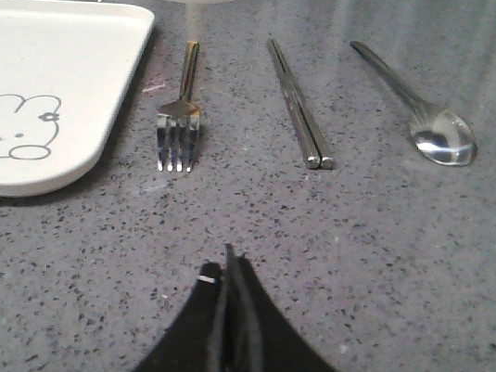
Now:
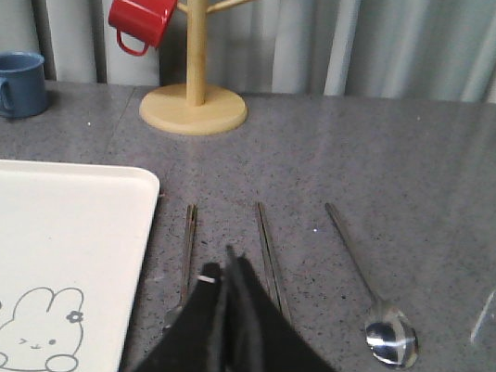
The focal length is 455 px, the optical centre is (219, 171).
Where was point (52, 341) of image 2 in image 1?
[19, 135]
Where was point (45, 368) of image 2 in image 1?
[9, 155]
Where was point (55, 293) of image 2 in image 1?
[25, 99]
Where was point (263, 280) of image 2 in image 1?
[280, 96]
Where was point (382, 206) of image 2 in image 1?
[417, 45]
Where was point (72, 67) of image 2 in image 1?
out of view
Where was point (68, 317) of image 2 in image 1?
[40, 117]
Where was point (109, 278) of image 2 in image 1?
[93, 90]
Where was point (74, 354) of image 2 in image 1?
[46, 145]
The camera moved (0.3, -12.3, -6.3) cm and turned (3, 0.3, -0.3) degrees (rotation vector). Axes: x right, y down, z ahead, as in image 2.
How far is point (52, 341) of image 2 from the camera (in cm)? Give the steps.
Match in image 1: (19, 135)
Lens distortion: small
Corrected for the turn = (19, 135) rotated by (-3, -0.3, 0.3) degrees = (17, 158)
Shift in y = 158 - 341 = -183 px
Pixels from centre = 158 - 171 = -13 px
Depth = (focal length * move down - pixels from centre * move ahead) / shift = (455 * (-12.3) - (-13) * (-6.3)) / (-183) = (-5596.5 - 81.9) / (-183) = -5678.4 / (-183) = 31.0 cm
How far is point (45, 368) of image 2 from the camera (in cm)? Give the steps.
Match in image 1: (9, 155)
Lens distortion: small
Corrected for the turn = (9, 155) rotated by (-3, -0.3, 0.3) degrees = (6, 178)
Shift in y = 178 - 368 = -190 px
Pixels from centre = 178 - 171 = 7 px
Depth = (focal length * move down - pixels from centre * move ahead) / shift = (455 * (-12.3) - 7 * (-6.3)) / (-190) = (-5596.5 - (-44.1)) / (-190) = -5552.4 / (-190) = 29.2 cm
